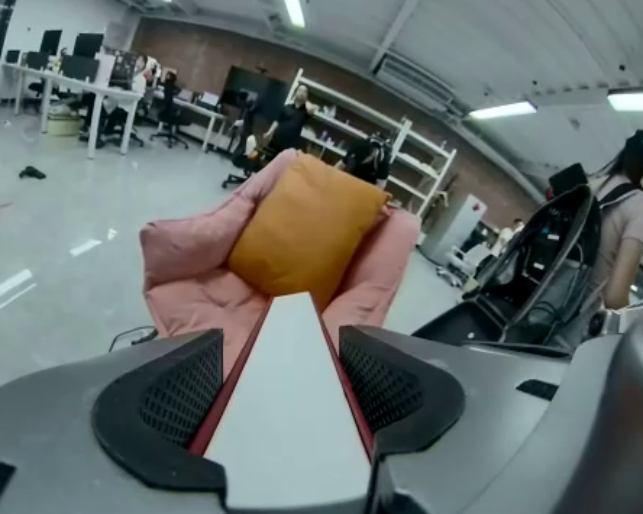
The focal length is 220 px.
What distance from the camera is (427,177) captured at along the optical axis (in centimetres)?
394.2

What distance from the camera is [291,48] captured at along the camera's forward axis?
292.3cm

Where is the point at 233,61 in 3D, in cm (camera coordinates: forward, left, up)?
(292.0, 150.8, 369.9)

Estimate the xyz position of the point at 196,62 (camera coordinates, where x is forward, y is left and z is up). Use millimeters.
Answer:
(2814, 2322, 3824)

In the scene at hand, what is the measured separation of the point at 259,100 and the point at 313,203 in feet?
11.30

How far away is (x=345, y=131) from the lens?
11.041 ft

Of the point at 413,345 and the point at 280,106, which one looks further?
the point at 280,106

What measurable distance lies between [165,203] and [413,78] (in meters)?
3.89

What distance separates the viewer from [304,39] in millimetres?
2832

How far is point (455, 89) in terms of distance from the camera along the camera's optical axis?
2.67m

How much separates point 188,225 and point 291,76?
13.628 ft

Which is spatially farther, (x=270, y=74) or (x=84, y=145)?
(x=270, y=74)

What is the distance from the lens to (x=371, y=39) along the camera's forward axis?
2328 mm

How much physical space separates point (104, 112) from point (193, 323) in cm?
298.7

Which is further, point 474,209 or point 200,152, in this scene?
point 474,209

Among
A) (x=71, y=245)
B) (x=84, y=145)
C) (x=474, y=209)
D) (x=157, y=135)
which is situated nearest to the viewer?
(x=71, y=245)

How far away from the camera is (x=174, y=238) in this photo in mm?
456

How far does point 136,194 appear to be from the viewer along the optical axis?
4.381ft

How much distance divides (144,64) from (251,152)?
1873mm

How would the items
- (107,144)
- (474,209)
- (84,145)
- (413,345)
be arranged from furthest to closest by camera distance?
(474,209), (107,144), (84,145), (413,345)

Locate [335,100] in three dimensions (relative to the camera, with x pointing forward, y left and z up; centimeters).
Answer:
(314.2, -33.1, 258.4)

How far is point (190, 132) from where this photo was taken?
3.22m

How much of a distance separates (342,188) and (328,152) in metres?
3.11
